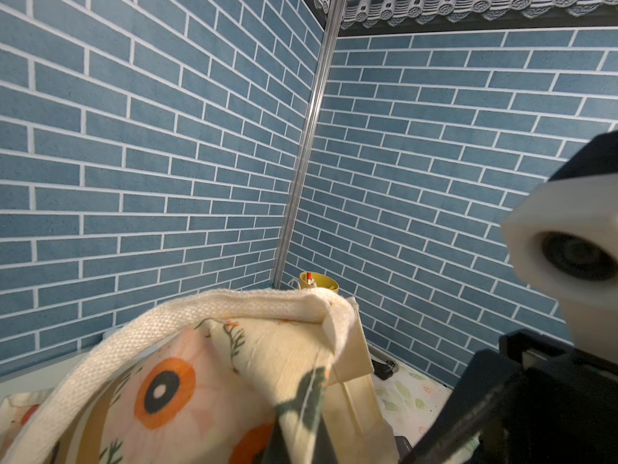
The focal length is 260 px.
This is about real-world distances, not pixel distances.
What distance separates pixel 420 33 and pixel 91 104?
812 millimetres

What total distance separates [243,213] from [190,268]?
0.216 m

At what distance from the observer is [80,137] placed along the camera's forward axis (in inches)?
16.42

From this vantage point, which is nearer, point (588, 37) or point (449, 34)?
point (588, 37)

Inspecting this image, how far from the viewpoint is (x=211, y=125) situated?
61.3 centimetres

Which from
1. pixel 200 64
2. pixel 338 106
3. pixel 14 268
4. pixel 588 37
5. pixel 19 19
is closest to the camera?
pixel 19 19

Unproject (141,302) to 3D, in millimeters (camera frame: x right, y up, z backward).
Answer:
(-395, -156, -584)

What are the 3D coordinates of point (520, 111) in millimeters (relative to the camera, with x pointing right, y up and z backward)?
(508, 270, -666)

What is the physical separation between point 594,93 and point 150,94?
920 mm

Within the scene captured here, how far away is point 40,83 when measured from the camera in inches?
14.37

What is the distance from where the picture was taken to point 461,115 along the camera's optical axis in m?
0.724

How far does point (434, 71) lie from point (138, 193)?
2.631 ft

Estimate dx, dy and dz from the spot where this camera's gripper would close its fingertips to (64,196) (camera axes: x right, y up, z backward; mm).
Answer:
(-403, 112, -325)

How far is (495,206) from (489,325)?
0.295 metres

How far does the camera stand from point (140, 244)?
54.8 centimetres

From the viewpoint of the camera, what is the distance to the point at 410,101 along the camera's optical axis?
786 mm

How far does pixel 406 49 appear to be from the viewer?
0.785 metres

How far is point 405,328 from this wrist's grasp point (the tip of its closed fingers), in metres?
0.813

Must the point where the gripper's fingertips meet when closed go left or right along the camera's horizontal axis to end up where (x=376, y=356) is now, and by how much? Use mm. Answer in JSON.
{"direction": "right", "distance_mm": 191}

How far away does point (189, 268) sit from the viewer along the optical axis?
0.674 m

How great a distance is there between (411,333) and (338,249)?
1.111ft

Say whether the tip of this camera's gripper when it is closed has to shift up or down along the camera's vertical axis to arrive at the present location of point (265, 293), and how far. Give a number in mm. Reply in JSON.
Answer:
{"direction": "up", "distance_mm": 33}

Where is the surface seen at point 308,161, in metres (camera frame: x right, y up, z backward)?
(-0.006, 0.233, -0.951)

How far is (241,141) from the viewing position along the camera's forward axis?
0.707 m

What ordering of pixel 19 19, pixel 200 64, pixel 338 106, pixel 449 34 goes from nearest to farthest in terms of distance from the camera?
pixel 19 19 < pixel 200 64 < pixel 449 34 < pixel 338 106

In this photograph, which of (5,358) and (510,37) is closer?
(5,358)

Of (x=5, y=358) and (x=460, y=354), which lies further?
(x=460, y=354)
